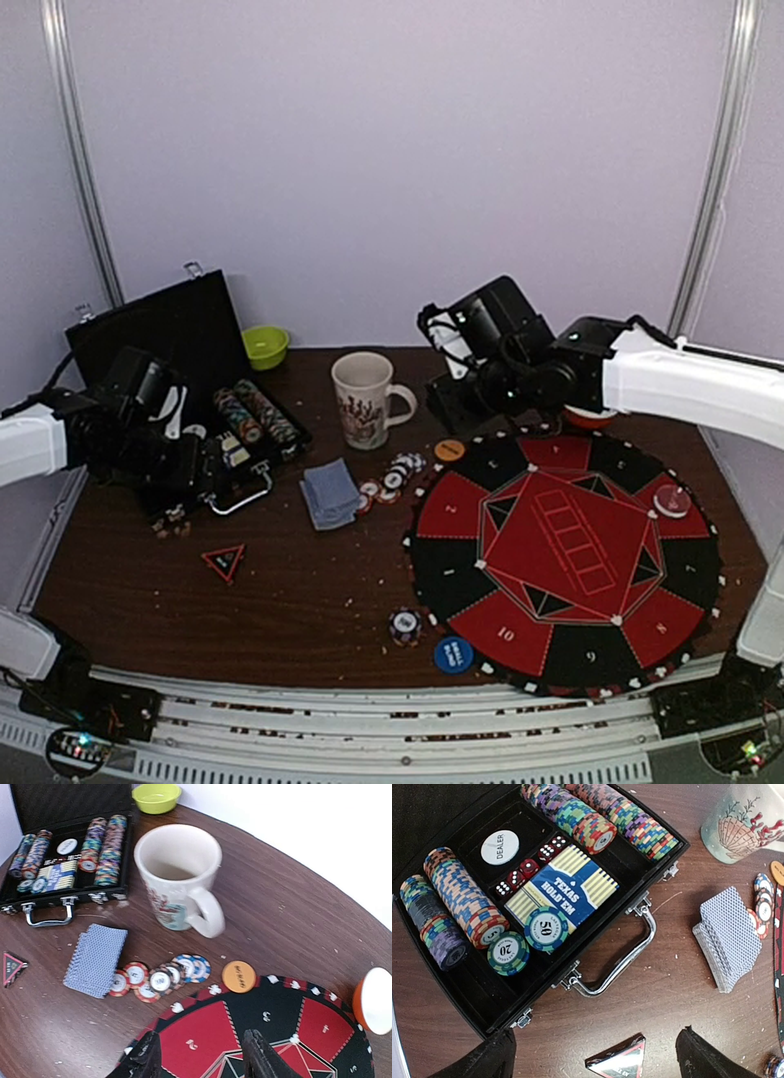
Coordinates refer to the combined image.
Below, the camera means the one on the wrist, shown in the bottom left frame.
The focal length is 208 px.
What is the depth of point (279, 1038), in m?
0.266
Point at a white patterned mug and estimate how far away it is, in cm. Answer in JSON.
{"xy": [178, 882], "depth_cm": 19.8}
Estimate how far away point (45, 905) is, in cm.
30.7
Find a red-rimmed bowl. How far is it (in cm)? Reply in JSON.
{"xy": [374, 1001], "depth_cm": 28.2}
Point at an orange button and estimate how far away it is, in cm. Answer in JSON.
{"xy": [239, 977], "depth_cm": 29.7}
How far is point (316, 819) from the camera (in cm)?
32.7
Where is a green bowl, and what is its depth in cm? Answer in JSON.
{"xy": [156, 796], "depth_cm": 44.0}
